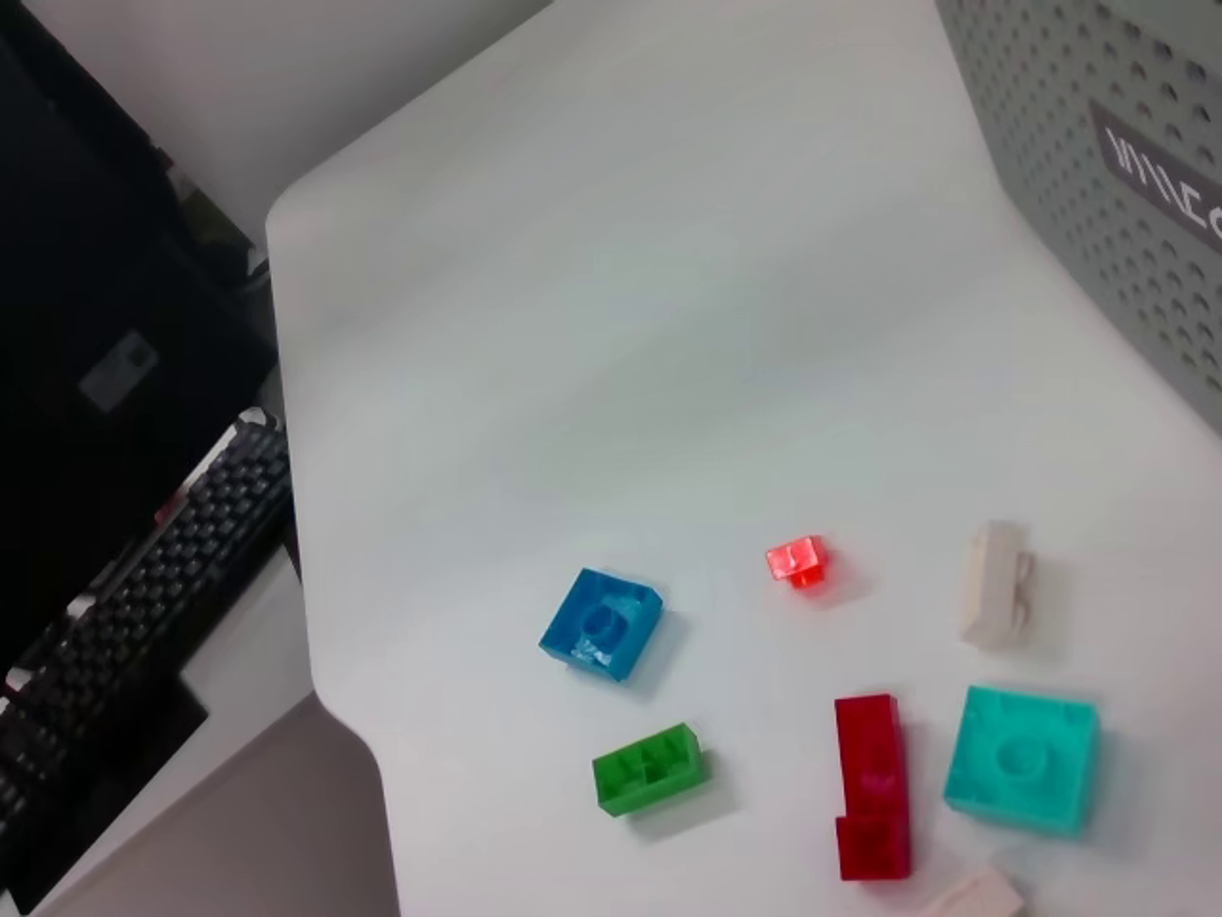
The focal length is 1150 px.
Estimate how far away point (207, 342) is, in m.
0.78
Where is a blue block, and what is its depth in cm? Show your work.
Position in the image: (604, 621)
Opposite edges: (581, 667), (624, 582)
Size in pixels = sqrt((624 - 581)^2 + (667 - 582)^2) = 95 px
True size: about 3.2 cm
Distance from the camera = focal length * true size / size in pixels = 1150 * 3.2 / 95 = 38.7 cm
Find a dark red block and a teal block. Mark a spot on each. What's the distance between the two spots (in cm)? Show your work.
Dark red block: pixel (871, 835), depth: about 29.6 cm
Teal block: pixel (1024, 749), depth: about 28.9 cm
Offset in the image plane: about 4.3 cm
Depth offset = 29.6 - 28.9 = 0.7 cm
Distance = sqrt(offset in the image plane^2 + depth offset^2) = sqrt(4.3^2 + 0.7^2) = 4.4 cm
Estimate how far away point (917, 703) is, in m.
0.32
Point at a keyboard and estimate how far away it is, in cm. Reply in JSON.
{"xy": [107, 660], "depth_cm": 81.5}
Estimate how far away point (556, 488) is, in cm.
44.5
